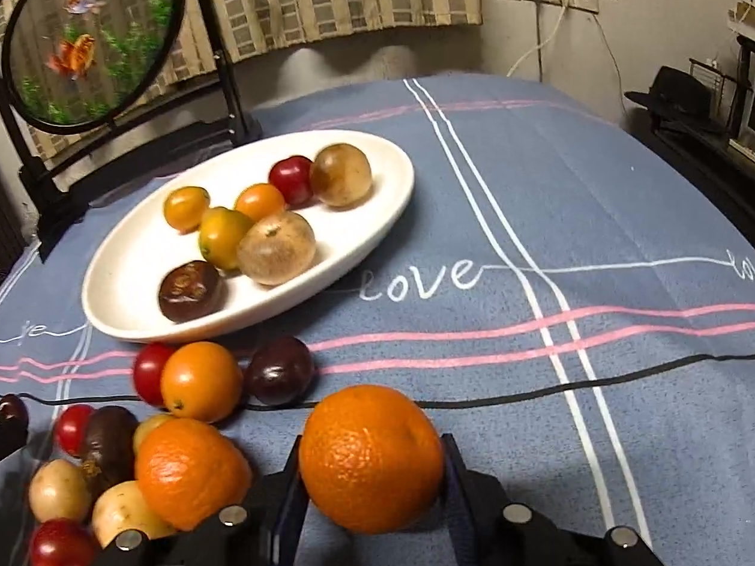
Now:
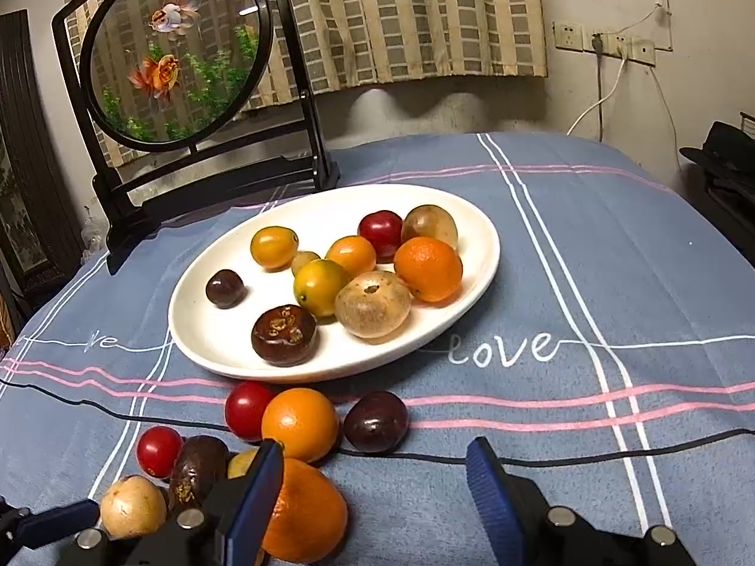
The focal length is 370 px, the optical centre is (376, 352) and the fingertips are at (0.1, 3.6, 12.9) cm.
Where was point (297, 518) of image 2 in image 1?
[188, 482]
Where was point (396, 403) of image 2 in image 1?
[300, 348]
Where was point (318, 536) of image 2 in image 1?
[214, 501]
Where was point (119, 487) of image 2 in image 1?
[42, 472]
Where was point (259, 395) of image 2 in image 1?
[160, 356]
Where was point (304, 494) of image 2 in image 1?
[195, 455]
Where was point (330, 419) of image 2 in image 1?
[231, 373]
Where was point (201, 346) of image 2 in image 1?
[112, 316]
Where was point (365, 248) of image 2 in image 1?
[271, 194]
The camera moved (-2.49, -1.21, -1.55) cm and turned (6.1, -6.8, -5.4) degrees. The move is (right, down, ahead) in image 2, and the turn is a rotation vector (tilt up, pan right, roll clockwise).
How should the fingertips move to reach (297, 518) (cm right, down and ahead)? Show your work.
Match in image 1: (188, 482)
Lens distortion: too large to triangulate
Estimated depth ~ 12.2 cm
Right of the camera ~ -2.9 cm
Down from the camera ~ 6.1 cm
From the fingertips = (right, down, depth) - fingertips = (-2.9, 6.1, 12.2) - (0.1, 3.6, 12.9) = (-3.0, 2.5, -0.7) cm
Is that point where the fingertips would close? no
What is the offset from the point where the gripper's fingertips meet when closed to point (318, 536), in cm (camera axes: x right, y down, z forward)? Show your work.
Match in image 1: (214, 501)
Lens distortion: too large to triangulate
Estimated depth ~ 12.3 cm
Right of the camera ~ -2.1 cm
Down from the camera ~ 6.8 cm
From the fingertips = (right, down, depth) - fingertips = (-2.1, 6.8, 12.3) - (0.1, 3.6, 12.9) = (-2.2, 3.2, -0.6) cm
Is that point where the fingertips would close? no
